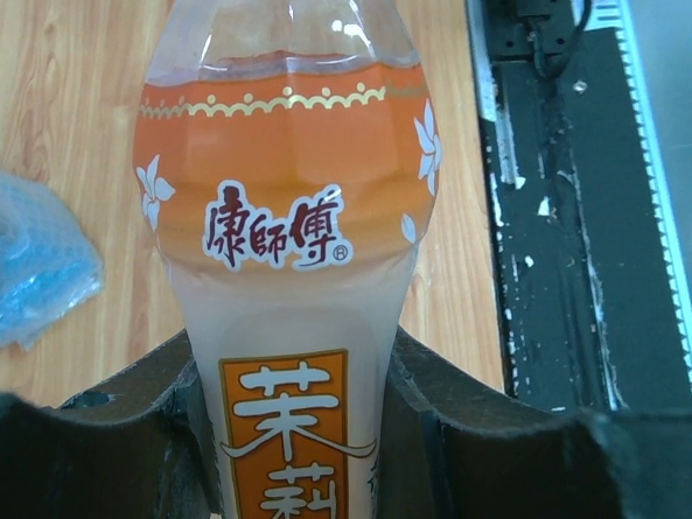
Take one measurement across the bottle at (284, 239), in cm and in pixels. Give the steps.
Actual size ≈ 4.0 cm
Endpoints: (156, 239), (420, 239)
Apparent size = 420 - 156 = 264 px
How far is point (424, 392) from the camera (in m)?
0.081
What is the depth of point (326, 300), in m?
0.074
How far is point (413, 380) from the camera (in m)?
0.086
